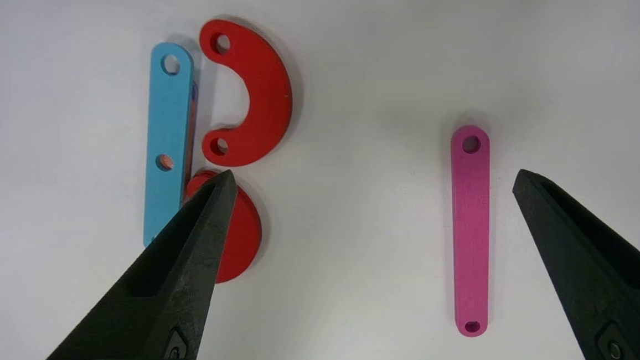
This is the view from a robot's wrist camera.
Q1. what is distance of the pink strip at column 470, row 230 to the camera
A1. approximately 0.192 m

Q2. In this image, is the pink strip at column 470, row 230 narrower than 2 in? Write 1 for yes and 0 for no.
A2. 1

